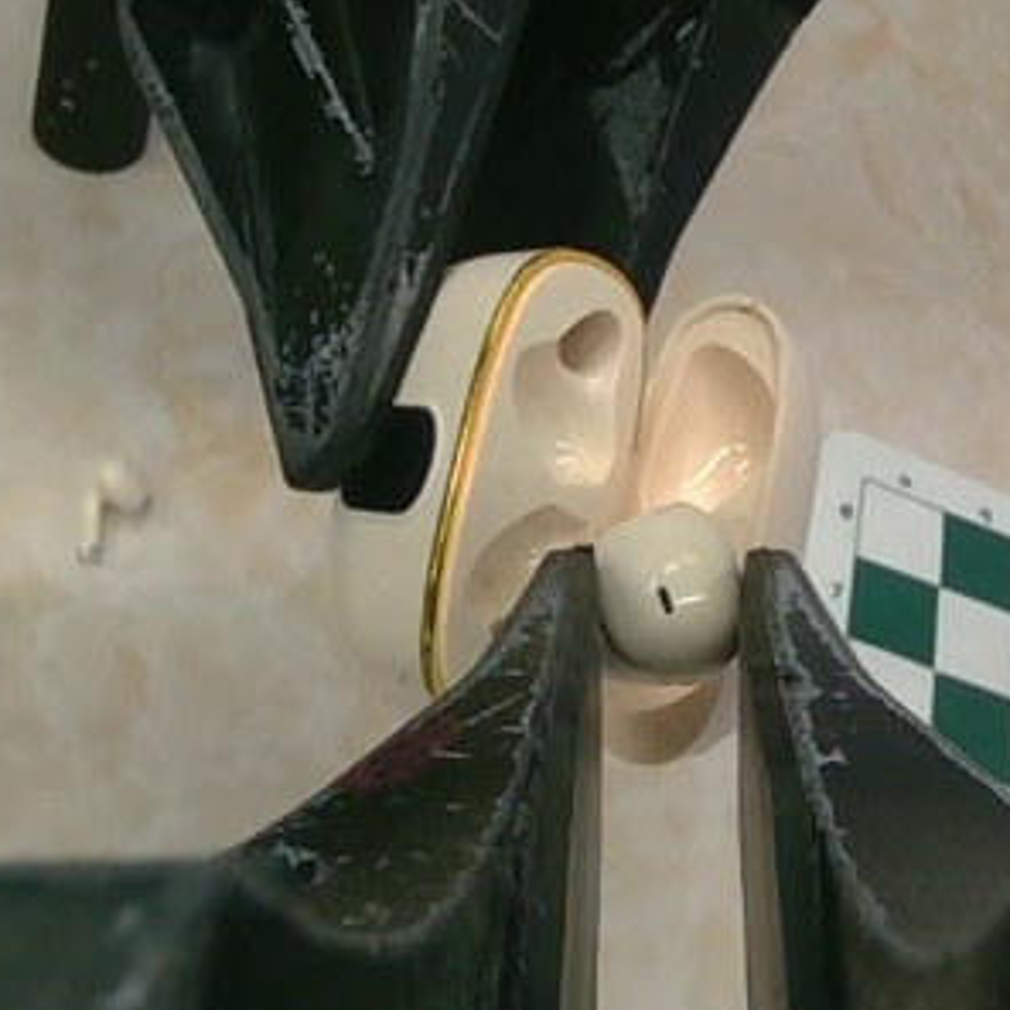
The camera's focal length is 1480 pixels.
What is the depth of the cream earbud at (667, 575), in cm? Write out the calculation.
Real size ≈ 1.7 cm
Edges: (667, 506), (667, 677)
Apparent size = 677 - 506 = 171 px
Distance = focal length · real size / apparent size = 1480 · 1.7 / 171 = 14.7 cm
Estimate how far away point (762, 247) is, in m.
0.639
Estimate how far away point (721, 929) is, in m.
0.455
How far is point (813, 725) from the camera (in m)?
0.099
